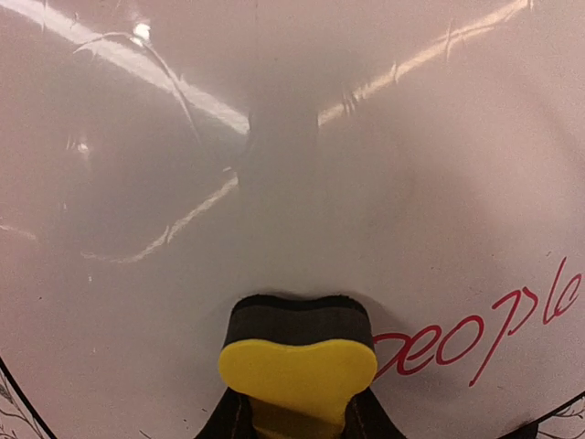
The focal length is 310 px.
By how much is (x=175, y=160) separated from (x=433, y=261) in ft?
0.266

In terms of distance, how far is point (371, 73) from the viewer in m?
0.075

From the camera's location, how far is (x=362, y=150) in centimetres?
8.0

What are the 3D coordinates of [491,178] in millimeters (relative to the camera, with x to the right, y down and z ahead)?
(61, -12, 83)

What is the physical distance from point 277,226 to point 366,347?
1.55 inches

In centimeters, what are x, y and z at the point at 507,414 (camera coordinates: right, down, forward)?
(11.5, 10.6, 11.7)

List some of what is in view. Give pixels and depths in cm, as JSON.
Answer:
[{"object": "whiteboard", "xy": [274, 137], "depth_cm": 7.9}, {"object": "eraser", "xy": [296, 357], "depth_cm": 6.6}]

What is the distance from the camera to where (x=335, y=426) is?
73mm

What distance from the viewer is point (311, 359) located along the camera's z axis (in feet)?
0.217

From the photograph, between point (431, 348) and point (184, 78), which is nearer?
point (184, 78)

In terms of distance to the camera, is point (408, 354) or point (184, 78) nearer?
point (184, 78)

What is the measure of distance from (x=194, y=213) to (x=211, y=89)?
34mm

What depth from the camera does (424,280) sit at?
9.1cm

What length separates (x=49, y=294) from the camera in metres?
0.088

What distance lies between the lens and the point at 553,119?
0.259 ft

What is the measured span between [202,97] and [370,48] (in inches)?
1.84

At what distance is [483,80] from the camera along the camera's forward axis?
0.076 meters

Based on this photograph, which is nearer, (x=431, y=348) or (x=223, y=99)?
(x=223, y=99)
